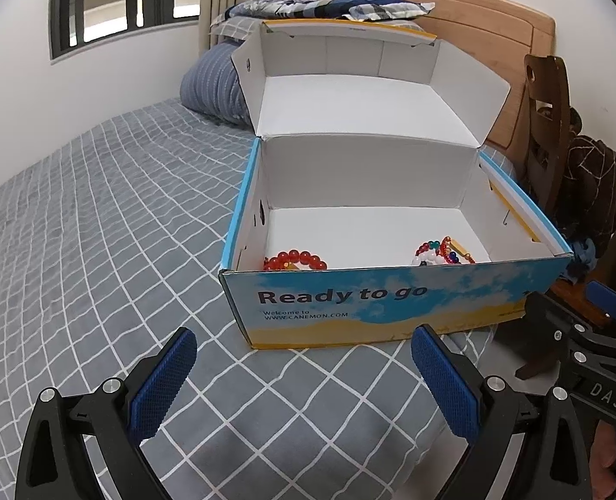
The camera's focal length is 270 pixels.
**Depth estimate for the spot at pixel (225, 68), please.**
Around 644 millimetres

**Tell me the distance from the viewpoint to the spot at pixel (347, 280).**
Around 170 millimetres

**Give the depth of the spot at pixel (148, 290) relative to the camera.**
Around 272 millimetres

